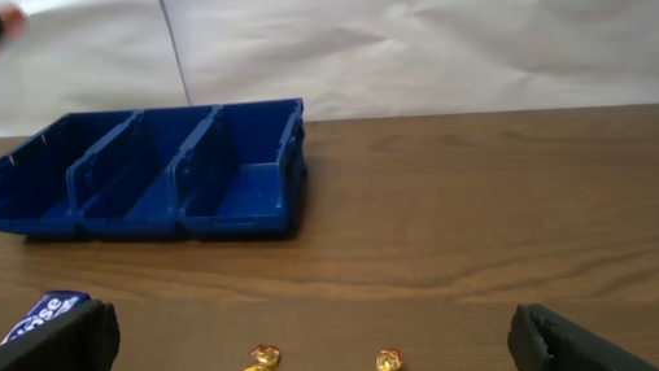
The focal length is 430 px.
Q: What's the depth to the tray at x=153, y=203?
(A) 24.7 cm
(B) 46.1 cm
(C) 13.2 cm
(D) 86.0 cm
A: (B)
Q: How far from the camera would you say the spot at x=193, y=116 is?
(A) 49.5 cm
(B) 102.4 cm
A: (A)
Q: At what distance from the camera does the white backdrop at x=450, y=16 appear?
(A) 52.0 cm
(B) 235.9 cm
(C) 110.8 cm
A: (A)
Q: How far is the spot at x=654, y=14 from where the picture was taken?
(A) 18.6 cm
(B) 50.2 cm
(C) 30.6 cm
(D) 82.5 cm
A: (B)
